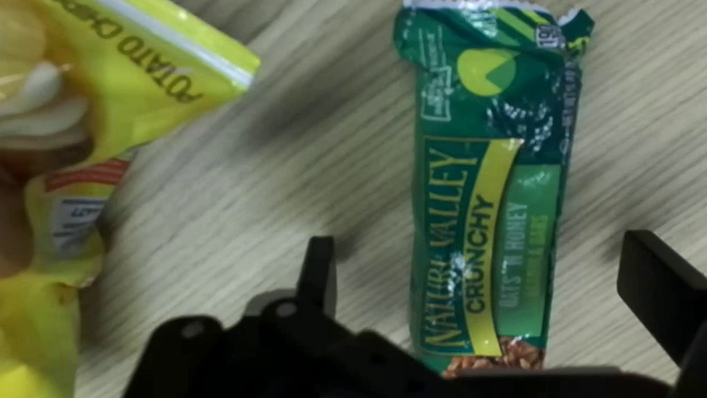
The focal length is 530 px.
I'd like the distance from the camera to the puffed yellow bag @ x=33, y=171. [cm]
Around 12.8 cm
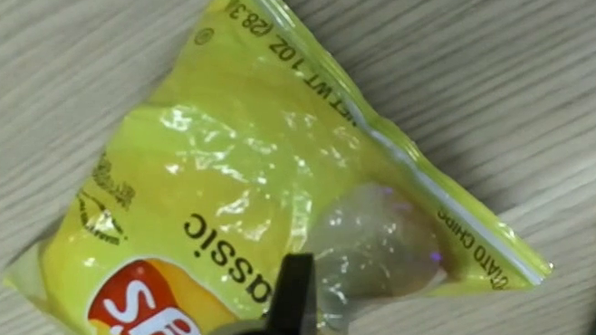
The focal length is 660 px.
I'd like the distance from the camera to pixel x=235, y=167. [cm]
Around 19.0 cm
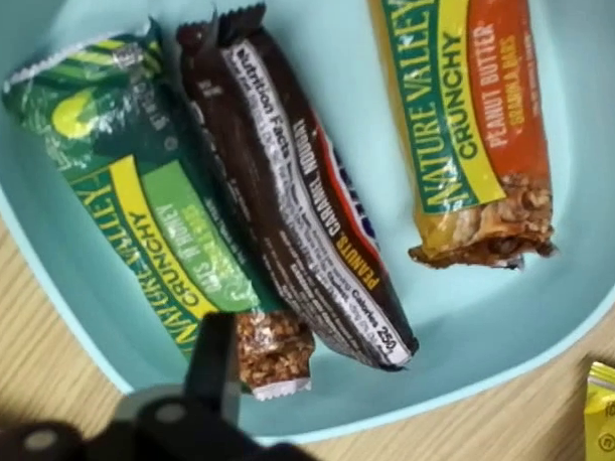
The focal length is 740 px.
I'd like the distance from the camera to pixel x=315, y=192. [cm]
Around 22.0 cm
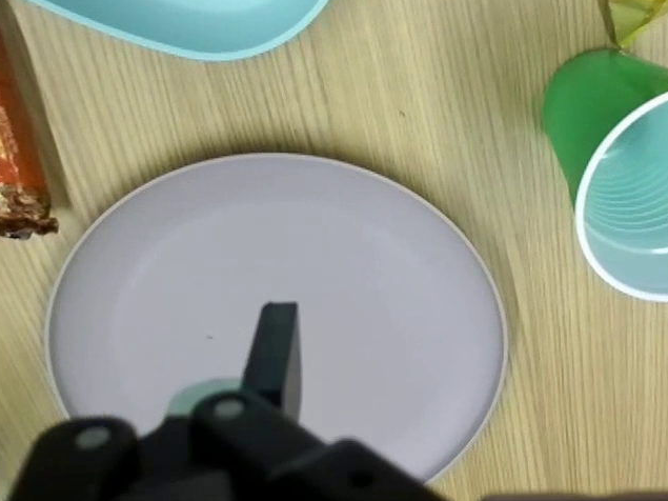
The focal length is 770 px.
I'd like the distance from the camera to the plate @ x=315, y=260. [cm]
Around 43.2 cm
